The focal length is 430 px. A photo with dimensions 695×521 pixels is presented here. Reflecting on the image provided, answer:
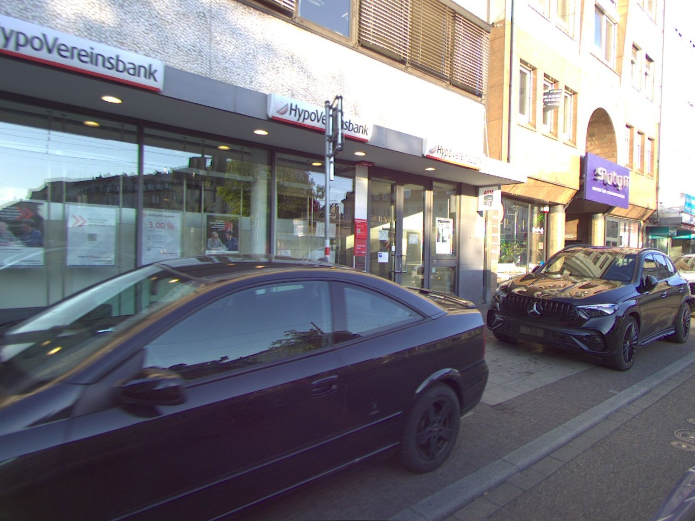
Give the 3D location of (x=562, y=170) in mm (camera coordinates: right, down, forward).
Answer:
(6747, -2721, 13340)

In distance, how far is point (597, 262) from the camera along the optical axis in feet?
25.2

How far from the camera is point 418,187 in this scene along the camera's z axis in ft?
39.8

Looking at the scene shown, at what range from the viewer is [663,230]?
1993cm

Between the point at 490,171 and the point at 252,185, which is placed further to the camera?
the point at 490,171

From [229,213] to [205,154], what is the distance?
5.42 feet

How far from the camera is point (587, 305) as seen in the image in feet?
17.7

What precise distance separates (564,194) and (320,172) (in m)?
8.79

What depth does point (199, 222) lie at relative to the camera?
811 cm

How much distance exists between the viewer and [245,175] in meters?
7.50

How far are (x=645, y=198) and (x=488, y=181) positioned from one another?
11529 mm

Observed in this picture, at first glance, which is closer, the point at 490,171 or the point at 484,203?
the point at 490,171

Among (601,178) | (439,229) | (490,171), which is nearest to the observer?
(490,171)

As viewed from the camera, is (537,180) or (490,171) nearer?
(490,171)

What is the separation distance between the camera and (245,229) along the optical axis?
341 inches

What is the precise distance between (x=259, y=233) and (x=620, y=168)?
14.3m

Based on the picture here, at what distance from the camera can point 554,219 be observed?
584 inches

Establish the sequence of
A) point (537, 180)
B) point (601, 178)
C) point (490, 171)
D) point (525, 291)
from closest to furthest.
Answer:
point (525, 291)
point (490, 171)
point (537, 180)
point (601, 178)

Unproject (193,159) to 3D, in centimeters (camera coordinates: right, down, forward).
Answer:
(-321, -203, 904)

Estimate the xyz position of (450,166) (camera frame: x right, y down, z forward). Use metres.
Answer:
(2.20, -1.93, 9.15)

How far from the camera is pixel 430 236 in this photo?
33.7 ft

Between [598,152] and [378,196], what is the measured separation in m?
7.65

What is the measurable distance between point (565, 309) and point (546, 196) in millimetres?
9170
